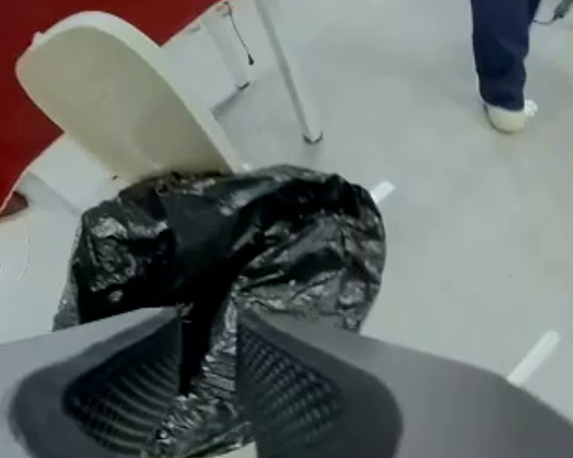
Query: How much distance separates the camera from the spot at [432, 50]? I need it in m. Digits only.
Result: 0.908
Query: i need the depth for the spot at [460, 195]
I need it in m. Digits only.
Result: 0.657
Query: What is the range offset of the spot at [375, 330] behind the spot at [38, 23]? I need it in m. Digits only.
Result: 0.341
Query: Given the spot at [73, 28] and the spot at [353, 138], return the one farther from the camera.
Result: spot at [353, 138]
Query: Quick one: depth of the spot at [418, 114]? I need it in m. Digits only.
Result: 0.797
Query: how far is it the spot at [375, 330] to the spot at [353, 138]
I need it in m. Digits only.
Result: 0.524
